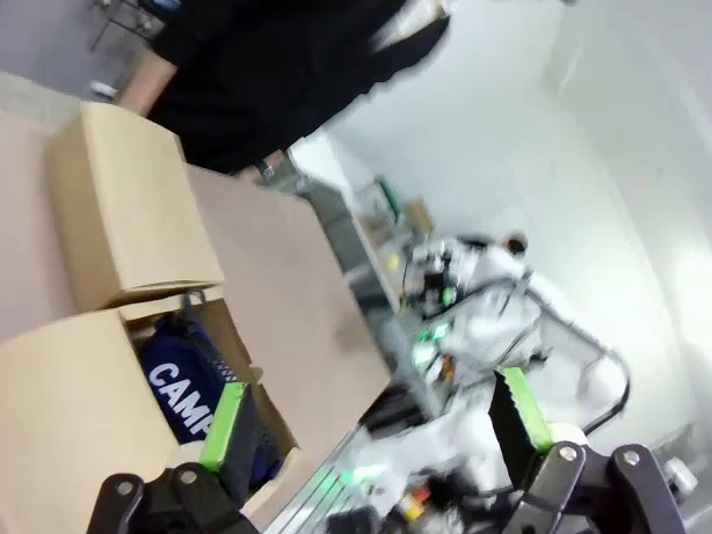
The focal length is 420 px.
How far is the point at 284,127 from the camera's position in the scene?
0.796 m

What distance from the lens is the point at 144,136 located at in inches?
19.35

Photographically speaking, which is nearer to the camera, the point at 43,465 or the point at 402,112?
the point at 43,465

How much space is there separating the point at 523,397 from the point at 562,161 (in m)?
3.773

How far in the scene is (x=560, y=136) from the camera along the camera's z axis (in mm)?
3347

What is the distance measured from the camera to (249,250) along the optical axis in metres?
0.813

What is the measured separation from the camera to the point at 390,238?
2.385 meters

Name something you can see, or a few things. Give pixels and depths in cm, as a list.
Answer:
- pouch [181,381]: 44.4 cm
- box [52,388]: 26.1 cm

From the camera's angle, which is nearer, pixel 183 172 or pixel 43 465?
pixel 43 465

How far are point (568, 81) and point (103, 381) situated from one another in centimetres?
384.1

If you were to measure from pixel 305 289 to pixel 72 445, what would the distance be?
28.31 inches

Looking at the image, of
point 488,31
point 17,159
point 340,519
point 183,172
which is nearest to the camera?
point 17,159

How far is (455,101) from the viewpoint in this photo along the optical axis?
3.499 metres

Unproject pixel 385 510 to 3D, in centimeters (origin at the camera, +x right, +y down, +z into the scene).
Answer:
(7.8, 63.3, 96.9)

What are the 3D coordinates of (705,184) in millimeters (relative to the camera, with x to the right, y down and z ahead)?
(2055, -499, 1828)

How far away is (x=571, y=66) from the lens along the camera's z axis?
2.890m

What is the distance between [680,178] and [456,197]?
1912 millimetres

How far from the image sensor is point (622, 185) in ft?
9.574
